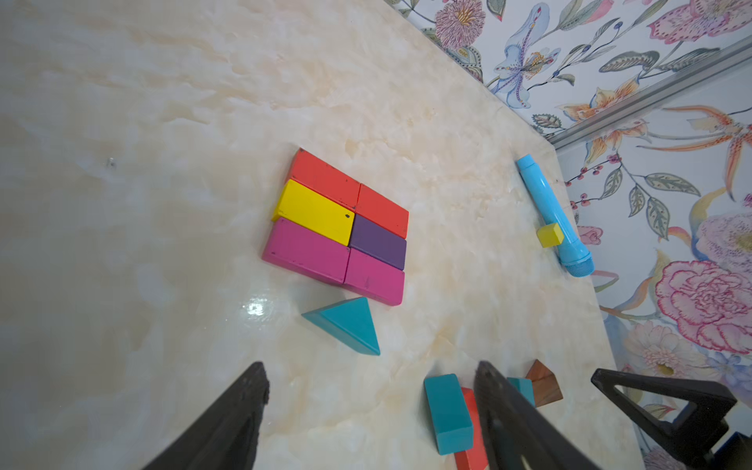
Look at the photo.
Prompt: What's the biggest dimension of the yellow brick @ (304,206)? Use mm.
Response: 60mm

Prompt: So how far away from us is the light-blue tube in this picture? Use mm.
Response: 474mm

Prompt: The yellow brick @ (304,206): how wide? Use mm.
Response: 28mm

